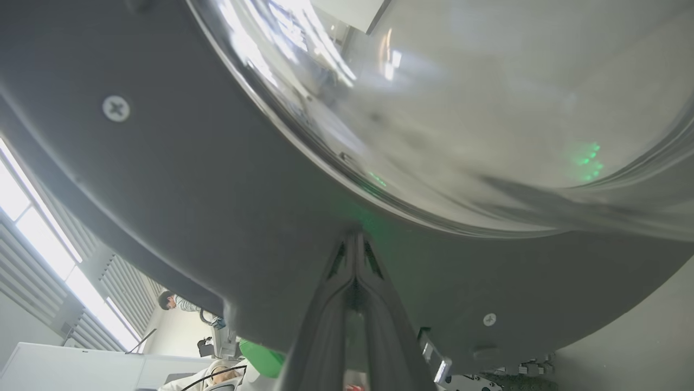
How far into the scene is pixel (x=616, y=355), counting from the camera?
Roughly 14.1 inches.

